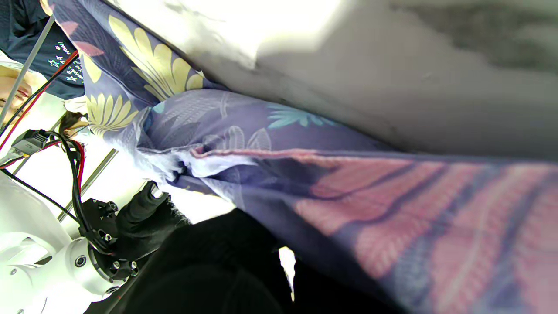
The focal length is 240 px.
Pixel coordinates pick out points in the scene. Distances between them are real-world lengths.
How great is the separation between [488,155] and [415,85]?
3.0 cm

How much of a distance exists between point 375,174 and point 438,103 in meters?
0.026

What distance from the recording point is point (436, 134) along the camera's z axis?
0.238 ft

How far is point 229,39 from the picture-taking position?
0.105 m

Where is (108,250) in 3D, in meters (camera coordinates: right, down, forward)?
(-0.197, 0.099, 0.281)

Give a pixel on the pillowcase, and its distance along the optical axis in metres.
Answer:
(392, 209), 0.058 metres

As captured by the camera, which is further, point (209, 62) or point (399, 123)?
point (209, 62)

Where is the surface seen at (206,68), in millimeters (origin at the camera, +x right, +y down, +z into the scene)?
(-43, -63, 153)

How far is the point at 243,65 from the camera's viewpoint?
11.8cm

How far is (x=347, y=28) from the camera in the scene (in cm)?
6.1

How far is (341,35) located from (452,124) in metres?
0.039

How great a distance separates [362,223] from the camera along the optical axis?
0.060m

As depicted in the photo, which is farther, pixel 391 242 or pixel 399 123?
pixel 399 123

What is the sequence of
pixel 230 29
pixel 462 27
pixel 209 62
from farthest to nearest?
pixel 209 62 → pixel 230 29 → pixel 462 27

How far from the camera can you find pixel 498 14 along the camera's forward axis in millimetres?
40

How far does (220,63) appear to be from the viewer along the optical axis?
13.4 cm

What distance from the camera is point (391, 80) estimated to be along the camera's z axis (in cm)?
6.6

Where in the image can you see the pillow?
(233, 125)

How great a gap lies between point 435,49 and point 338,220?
1.78 inches
